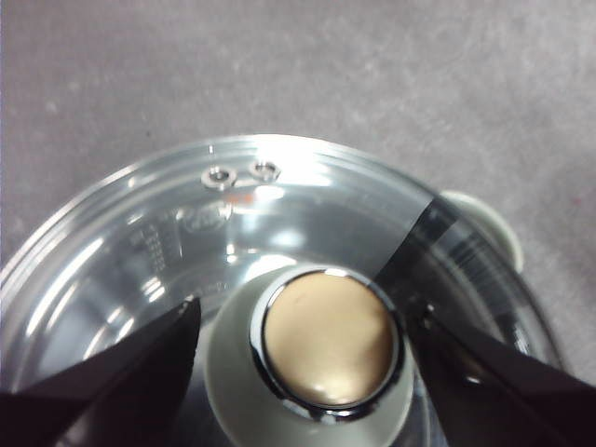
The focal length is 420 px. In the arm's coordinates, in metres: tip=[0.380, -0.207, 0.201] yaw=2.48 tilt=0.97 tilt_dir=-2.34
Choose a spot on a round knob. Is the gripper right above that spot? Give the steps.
Round knob: pixel (326, 349)
Spot straight below the gripper: (304, 309)
Error right in the picture: about 0.004 m
Error up in the picture: about -0.016 m
Picture right, in the arm's axes = (cos(yaw), sin(yaw)) = (cos(2.48), sin(2.48)) = (-0.789, 0.614)
Picture up, in the arm's axes = (-sin(yaw), cos(yaw)) = (-0.614, -0.789)
Move = error right * picture right + error up * picture up = 0.004 * (-0.789, 0.614) + (-0.016) * (-0.614, -0.789) = (0.007, 0.015) m
Goal = tip + move = (0.380, -0.207) + (0.007, 0.015) = (0.387, -0.192) m
Distance to move = sqrt(0.007^2 + 0.015^2) = 0.017 m
Lined up (within 0.02 m)? 0.017 < 0.02, so yes
